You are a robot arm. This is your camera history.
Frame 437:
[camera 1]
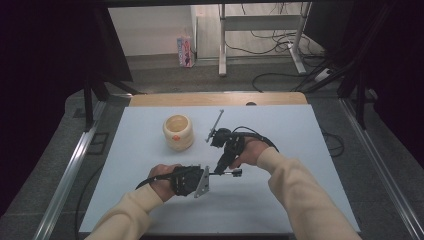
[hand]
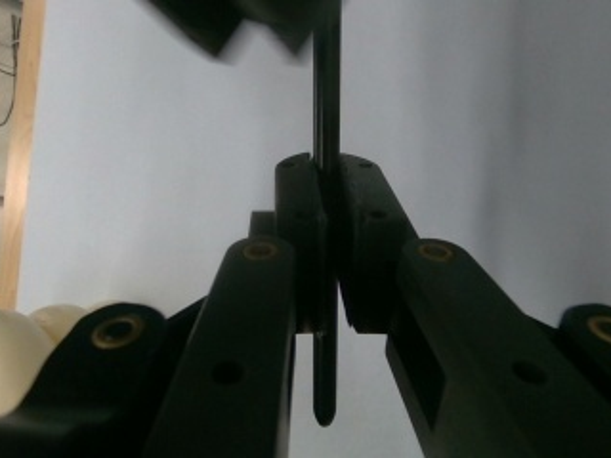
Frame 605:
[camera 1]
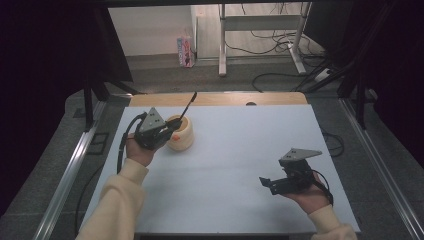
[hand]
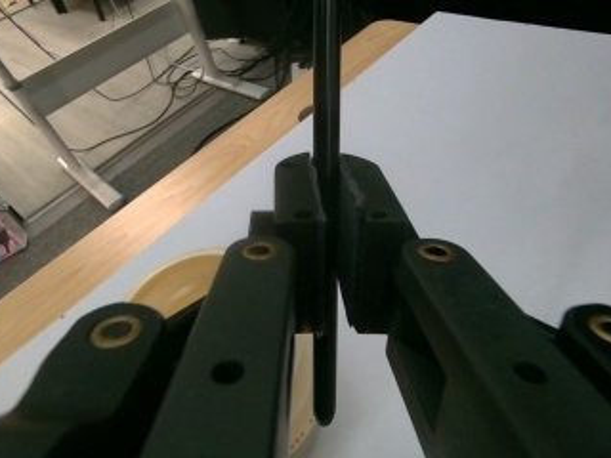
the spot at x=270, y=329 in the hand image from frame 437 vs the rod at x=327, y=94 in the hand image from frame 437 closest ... The spot at x=270, y=329 in the hand image from frame 437
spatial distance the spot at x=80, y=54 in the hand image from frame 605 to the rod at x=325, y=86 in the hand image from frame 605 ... 190.8 centimetres
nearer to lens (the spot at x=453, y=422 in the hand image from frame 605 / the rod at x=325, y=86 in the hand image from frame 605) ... The spot at x=453, y=422 in the hand image from frame 605
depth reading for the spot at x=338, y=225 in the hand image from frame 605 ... 10.4 centimetres
